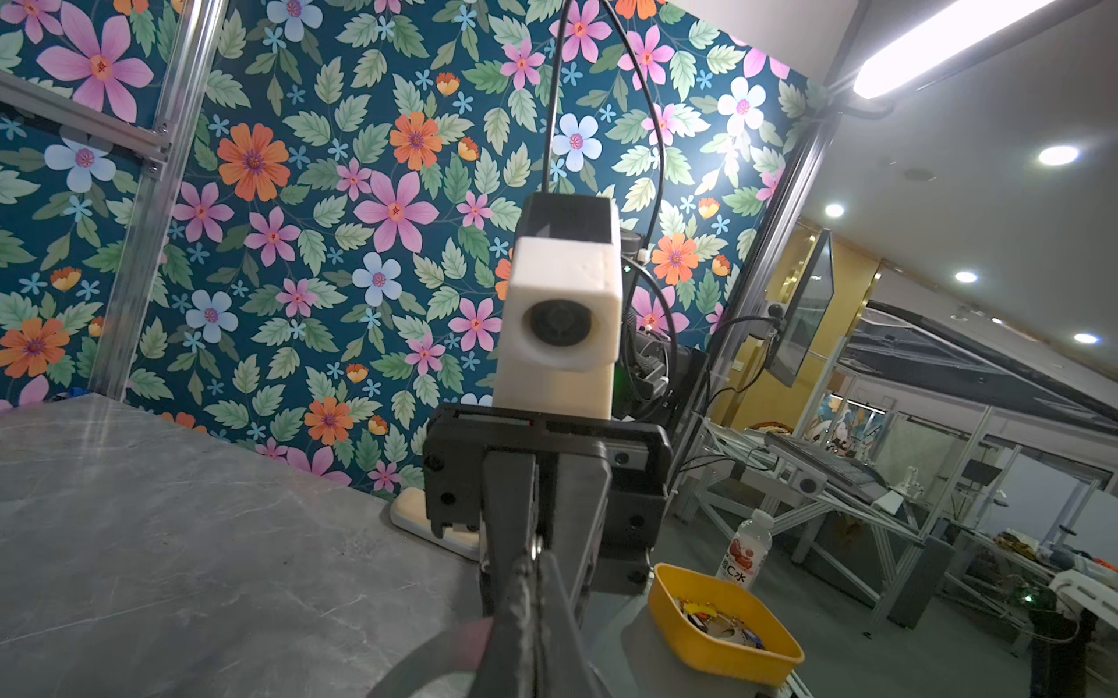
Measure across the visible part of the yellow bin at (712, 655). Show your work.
Actual size: about 25.2 cm
Opposite edges: (649, 606), (803, 652)
Size in pixels = sqrt((803 - 649)^2 + (652 - 606)^2) = 161 px
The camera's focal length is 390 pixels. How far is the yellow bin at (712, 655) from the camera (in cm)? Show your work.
Distance from the camera = focal length * actual size / size in pixels = 390 * 25.2 / 161 = 61.0 cm
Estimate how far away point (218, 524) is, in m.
0.51
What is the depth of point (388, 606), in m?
0.50
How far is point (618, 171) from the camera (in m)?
0.69
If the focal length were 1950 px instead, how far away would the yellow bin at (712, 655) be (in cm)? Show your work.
Distance from the camera = focal length * actual size / size in pixels = 1950 * 25.2 / 161 = 305.2 cm
